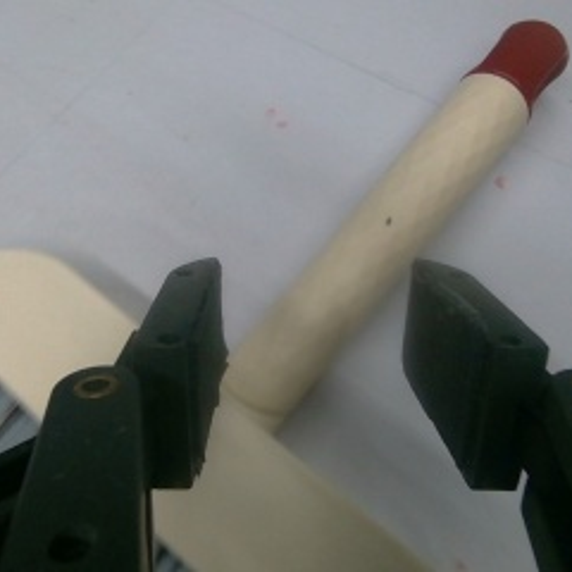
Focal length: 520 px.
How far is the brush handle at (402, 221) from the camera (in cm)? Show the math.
Physical size ~ 2.0 cm
Edges: (371, 195), (426, 241)
Apparent size = sqrt((426 - 371)**2 + (241 - 195)**2) = 72 px
Depth = focal length * physical size / apparent size = 520 * 2.0 / 72 = 14.4 cm
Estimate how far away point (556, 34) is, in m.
0.163
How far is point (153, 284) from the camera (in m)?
0.152
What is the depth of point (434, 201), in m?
0.148
